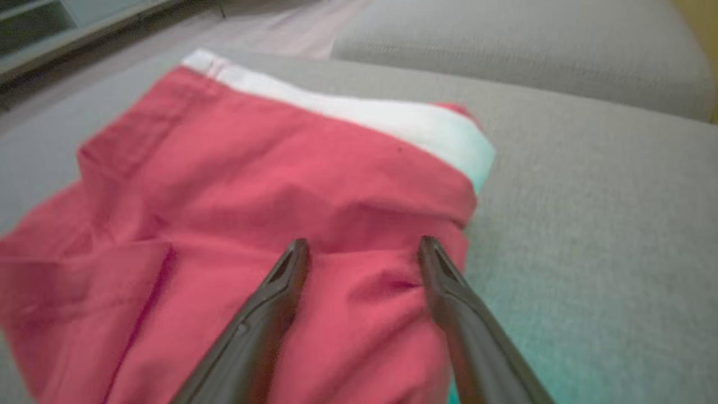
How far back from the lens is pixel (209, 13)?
1.83 m
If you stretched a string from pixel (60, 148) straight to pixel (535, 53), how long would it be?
0.52 m
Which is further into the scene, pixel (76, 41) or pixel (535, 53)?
pixel (76, 41)
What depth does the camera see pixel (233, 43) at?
1.40 m
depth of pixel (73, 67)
1.54 m
